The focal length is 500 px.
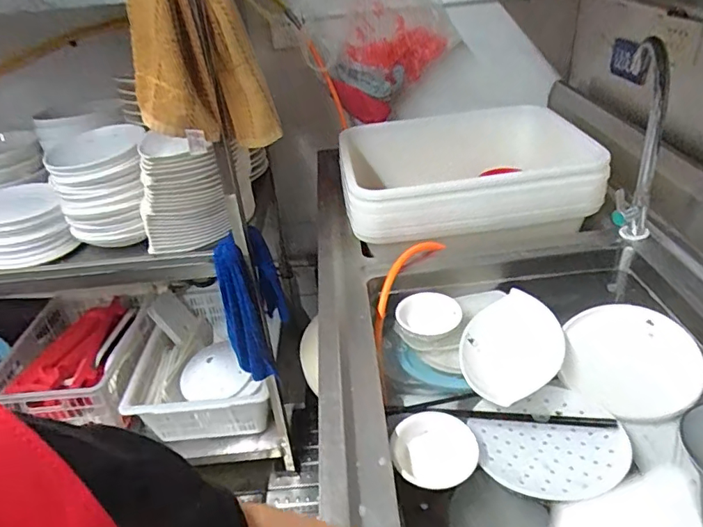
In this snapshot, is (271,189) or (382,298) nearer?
(382,298)

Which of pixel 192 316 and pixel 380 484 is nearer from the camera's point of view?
pixel 380 484

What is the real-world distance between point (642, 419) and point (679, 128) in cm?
53.5

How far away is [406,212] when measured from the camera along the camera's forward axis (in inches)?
37.62

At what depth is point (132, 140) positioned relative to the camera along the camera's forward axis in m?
1.188

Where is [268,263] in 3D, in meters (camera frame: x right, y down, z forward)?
(-0.204, 0.001, 1.219)

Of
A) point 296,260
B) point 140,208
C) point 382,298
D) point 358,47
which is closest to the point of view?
point 382,298

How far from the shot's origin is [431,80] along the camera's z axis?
54.48 inches

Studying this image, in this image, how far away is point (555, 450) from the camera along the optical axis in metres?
0.659

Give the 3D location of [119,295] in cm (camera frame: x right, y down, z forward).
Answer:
(-79.6, 10.9, 170.1)

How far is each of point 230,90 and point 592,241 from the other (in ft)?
2.397

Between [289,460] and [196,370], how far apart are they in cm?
38.7

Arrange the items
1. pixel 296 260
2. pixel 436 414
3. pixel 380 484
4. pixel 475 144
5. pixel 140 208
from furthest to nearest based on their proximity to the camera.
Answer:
pixel 296 260, pixel 475 144, pixel 140 208, pixel 436 414, pixel 380 484

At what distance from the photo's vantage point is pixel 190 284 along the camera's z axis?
1687mm

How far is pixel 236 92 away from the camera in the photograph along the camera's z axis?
89.0cm

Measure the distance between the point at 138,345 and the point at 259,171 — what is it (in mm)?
683

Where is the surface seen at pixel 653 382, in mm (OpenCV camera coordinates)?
(446, 175, 731)

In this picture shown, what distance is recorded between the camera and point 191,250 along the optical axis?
3.532 feet

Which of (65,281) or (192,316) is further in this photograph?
(192,316)

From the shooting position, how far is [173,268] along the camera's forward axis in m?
1.059

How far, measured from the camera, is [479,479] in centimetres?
61.9

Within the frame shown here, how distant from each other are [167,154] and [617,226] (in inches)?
34.16

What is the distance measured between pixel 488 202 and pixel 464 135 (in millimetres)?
445
